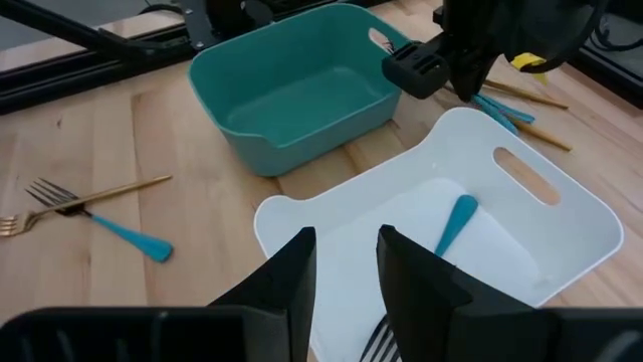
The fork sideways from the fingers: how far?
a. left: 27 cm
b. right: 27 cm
a
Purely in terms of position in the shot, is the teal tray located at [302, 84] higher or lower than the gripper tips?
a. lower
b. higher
b
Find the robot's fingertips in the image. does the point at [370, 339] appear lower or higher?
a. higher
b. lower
b
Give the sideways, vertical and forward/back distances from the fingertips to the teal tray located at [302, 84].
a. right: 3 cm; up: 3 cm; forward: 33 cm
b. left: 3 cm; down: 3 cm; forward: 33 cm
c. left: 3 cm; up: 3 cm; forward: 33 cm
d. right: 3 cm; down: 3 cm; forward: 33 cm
c
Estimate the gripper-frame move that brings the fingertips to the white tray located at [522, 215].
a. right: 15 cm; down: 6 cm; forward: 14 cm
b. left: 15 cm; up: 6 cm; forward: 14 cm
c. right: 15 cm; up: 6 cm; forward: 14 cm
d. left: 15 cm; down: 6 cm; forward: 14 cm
a
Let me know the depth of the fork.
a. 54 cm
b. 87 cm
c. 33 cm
c
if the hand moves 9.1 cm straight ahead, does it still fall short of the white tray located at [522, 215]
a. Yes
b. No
a
